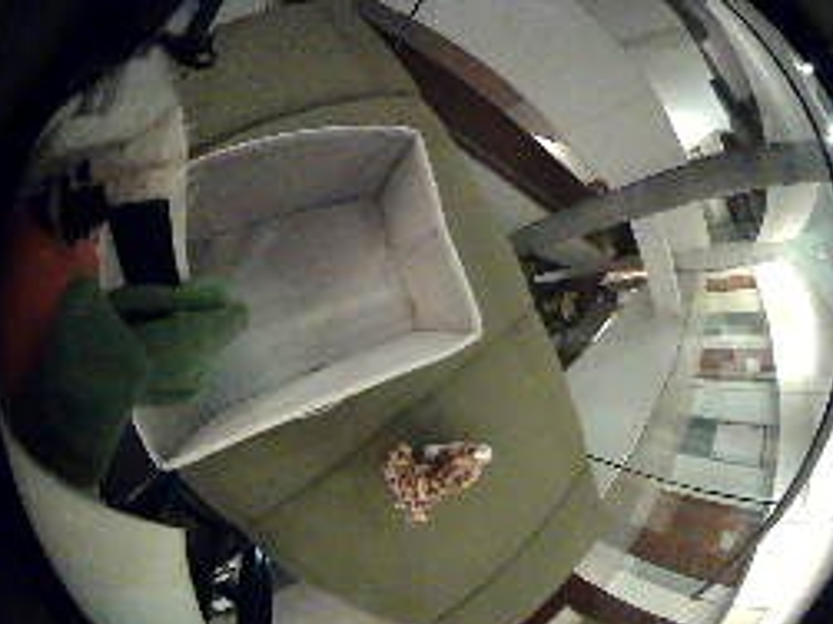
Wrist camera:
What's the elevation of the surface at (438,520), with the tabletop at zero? around 0.0 cm
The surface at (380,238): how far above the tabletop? around 3.5 cm
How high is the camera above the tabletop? around 38.9 cm
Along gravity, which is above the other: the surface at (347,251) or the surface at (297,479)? the surface at (347,251)
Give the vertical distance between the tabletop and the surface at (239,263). around 3.1 cm
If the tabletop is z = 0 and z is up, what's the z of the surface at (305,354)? around 2.7 cm
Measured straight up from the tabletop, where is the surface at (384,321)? around 2.9 cm
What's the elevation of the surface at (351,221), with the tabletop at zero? around 3.4 cm
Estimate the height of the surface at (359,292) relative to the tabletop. around 3.0 cm
